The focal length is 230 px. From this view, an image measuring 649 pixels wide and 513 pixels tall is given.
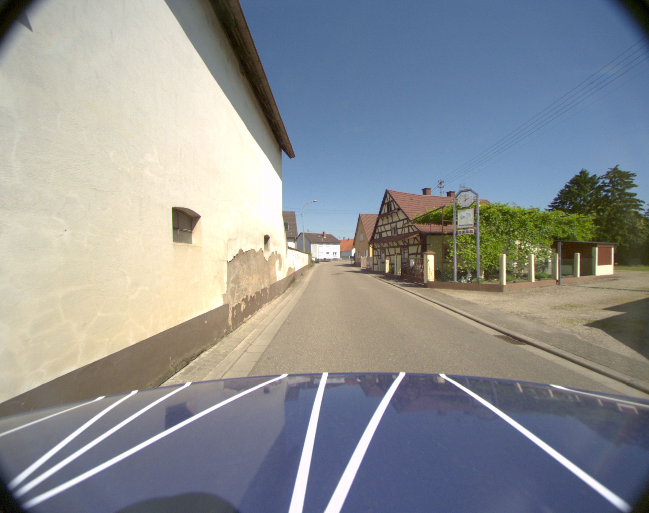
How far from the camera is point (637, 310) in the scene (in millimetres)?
6381

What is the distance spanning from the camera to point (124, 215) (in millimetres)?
2209

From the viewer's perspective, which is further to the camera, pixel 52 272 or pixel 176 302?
pixel 176 302

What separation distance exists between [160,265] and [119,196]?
842 millimetres

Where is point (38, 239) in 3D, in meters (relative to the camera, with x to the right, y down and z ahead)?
(-1.97, -0.13, 1.57)

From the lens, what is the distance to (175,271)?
2920mm

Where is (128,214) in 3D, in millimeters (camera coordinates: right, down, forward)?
(-1955, -437, 2258)

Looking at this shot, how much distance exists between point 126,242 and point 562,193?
62.9 metres

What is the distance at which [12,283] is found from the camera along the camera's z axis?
1447mm

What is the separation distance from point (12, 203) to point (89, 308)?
34.8 inches

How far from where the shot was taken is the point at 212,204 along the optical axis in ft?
12.6

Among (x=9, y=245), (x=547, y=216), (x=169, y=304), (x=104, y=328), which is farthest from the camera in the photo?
(x=547, y=216)

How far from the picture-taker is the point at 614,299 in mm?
7781

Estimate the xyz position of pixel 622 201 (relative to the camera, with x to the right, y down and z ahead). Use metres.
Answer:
(49.70, -9.62, 38.24)

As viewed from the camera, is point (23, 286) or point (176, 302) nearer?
point (23, 286)

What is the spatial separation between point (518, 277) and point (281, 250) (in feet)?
41.9

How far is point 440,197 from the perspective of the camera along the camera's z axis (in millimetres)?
21369

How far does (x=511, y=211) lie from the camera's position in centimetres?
1206

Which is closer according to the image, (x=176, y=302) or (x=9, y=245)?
(x=9, y=245)

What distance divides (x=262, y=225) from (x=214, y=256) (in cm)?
286

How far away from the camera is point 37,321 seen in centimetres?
156

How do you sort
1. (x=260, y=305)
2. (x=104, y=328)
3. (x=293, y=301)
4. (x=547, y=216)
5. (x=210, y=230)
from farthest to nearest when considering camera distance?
(x=547, y=216)
(x=293, y=301)
(x=260, y=305)
(x=210, y=230)
(x=104, y=328)

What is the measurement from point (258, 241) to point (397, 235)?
15.1 metres
